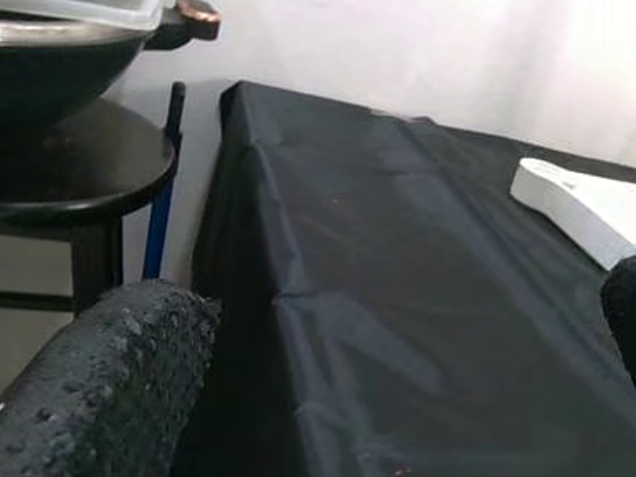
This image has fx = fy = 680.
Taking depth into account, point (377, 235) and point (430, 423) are 19.6 cm apart.
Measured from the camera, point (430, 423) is 30.7 cm away.
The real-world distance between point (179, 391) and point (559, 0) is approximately 86.5 cm.
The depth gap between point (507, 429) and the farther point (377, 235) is 17.1 cm.
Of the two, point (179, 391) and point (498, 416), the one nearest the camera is point (179, 391).
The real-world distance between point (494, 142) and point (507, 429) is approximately 59.4 cm.
